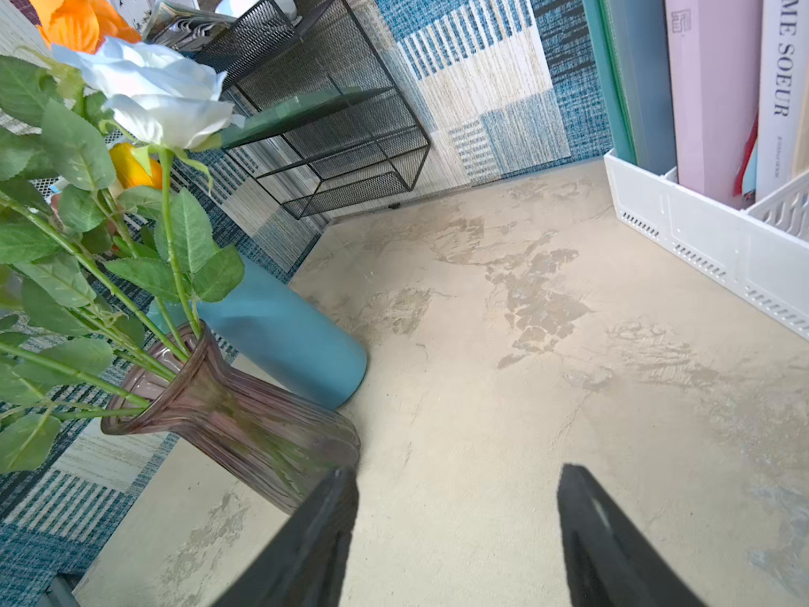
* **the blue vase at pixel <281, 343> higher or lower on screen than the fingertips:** higher
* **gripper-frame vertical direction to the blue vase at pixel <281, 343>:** down
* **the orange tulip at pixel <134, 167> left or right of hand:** left
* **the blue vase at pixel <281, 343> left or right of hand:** left
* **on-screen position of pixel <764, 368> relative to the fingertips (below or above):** above
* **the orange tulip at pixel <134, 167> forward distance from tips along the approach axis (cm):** 25
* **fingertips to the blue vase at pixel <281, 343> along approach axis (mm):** 277
